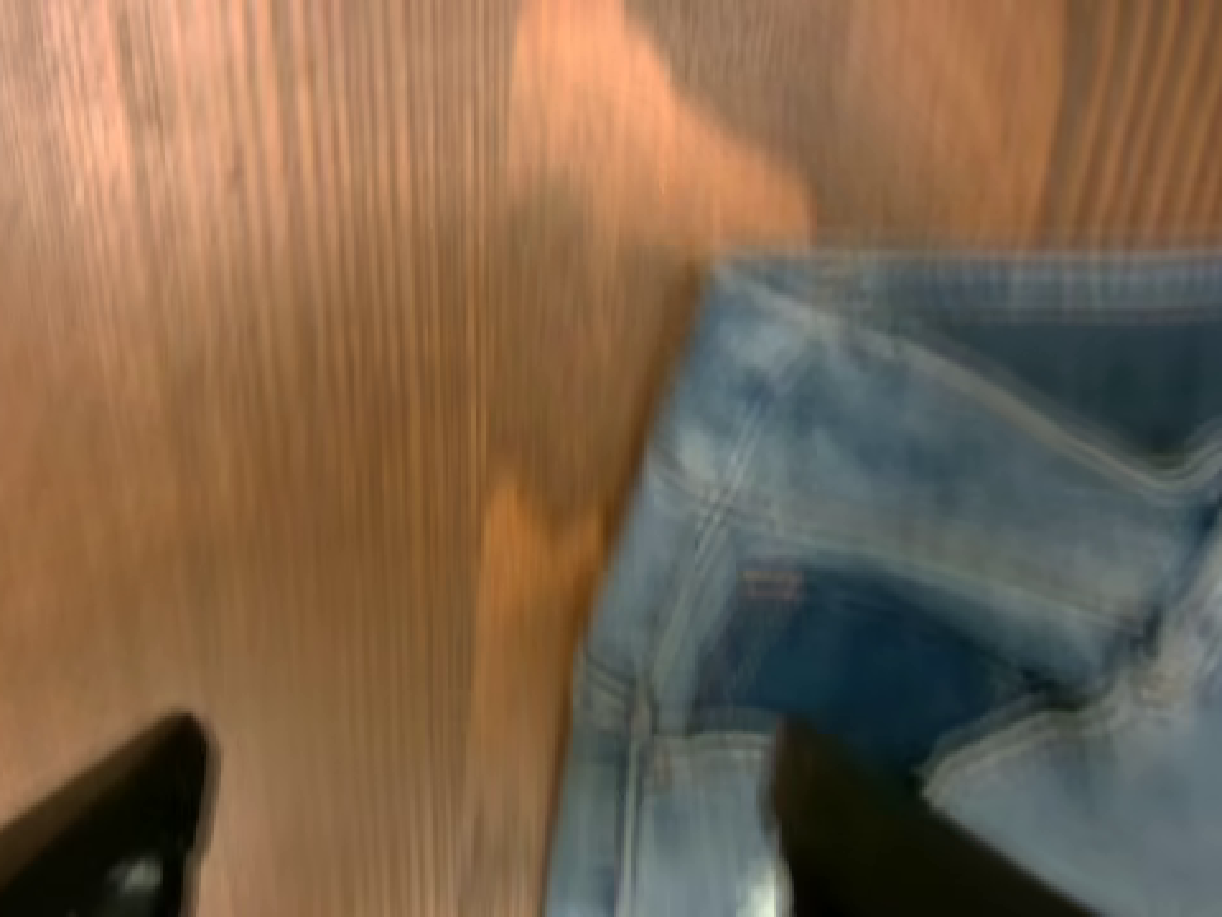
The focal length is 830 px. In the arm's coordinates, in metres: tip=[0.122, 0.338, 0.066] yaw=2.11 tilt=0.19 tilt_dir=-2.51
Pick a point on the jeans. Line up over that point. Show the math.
Jeans: at (958, 564)
Spot straight below the gripper: (496, 520)
Offset right in the image ≈ 0.092 m
Offset up in the image ≈ -0.005 m
Image right, in the arm's axes = (cos(yaw), sin(yaw)) = (cos(2.11), sin(2.11)) = (-0.513, 0.858)
Image up, in the arm's axes = (-sin(yaw), cos(yaw)) = (-0.858, -0.513)
Move = offset right · image right + offset up · image up = 0.092 · (-0.513, 0.858) + (-0.005) · (-0.858, -0.513) = (-0.043, 0.082) m
Target = tip + move = (0.122, 0.338) + (-0.043, 0.082) = (0.079, 0.420) m
Distance to move = √((-0.043)² + 0.082²) = 0.093 m
Lined up before moving (within 0.02 m)? 0.093 ≥ 0.02, so no
